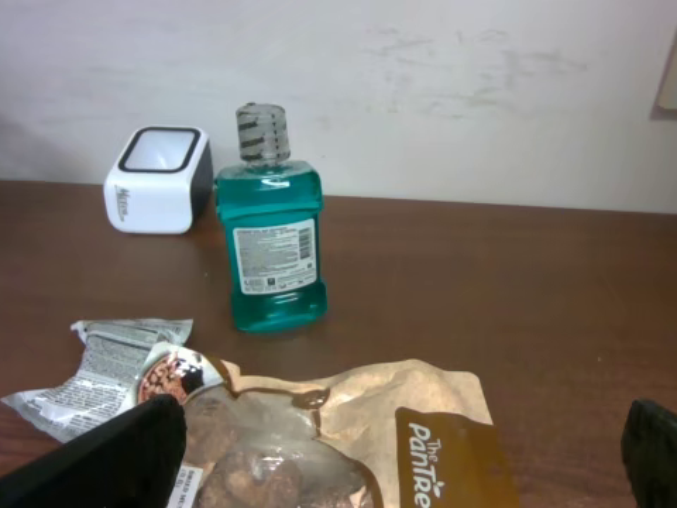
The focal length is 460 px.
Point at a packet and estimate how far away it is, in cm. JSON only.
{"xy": [367, 438], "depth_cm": 24.9}
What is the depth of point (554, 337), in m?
0.39
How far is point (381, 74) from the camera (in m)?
0.56
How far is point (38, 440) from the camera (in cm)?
27.4
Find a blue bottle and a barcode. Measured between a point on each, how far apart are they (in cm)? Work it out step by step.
Blue bottle: at (270, 185), depth ≈ 31.6 cm
Barcode: at (308, 230), depth ≈ 34.6 cm
Difference across the image ≈ 3.6 cm
Depth difference = 34.6 − 31.6 = 3.0 cm
Distance = √(difference across the image² + depth difference²) = √(3.6² + 3.0²) = 4.7 cm
